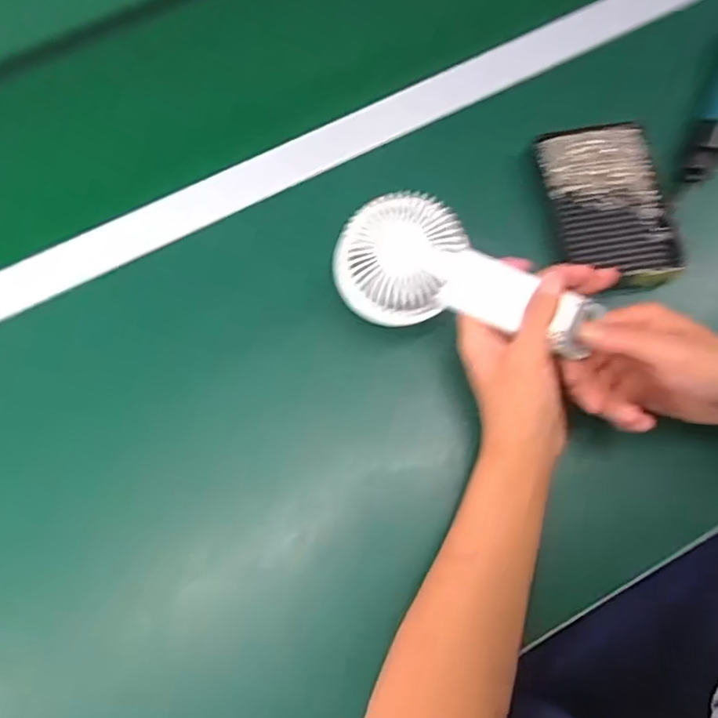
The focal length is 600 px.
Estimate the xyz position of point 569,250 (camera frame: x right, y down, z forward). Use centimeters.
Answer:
(17.5, -9.1, 50.2)

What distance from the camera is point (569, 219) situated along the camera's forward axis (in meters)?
0.49

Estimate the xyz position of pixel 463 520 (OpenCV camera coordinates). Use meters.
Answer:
(0.066, 0.102, 0.381)

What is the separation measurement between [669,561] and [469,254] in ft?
0.85

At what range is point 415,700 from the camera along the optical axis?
1.131ft

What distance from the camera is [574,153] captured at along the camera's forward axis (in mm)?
497

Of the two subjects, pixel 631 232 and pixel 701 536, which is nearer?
pixel 701 536

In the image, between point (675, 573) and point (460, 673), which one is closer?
point (460, 673)

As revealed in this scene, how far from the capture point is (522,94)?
546 millimetres

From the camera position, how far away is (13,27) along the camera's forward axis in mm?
645

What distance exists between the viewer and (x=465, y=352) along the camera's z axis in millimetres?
414

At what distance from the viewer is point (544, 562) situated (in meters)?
0.44

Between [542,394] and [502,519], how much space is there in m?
0.08

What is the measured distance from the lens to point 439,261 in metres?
0.40

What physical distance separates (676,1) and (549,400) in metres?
0.46

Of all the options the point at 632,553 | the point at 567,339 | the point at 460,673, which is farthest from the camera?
the point at 632,553

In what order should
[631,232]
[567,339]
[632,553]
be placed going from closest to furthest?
[567,339] → [632,553] → [631,232]

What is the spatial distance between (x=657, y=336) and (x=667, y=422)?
0.09m

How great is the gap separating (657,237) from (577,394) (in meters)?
0.17

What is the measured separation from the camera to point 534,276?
16.05 inches

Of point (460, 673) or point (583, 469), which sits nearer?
point (460, 673)

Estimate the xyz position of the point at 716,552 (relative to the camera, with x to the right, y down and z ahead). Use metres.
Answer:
(0.249, 0.135, 0.420)

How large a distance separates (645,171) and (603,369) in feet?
0.59
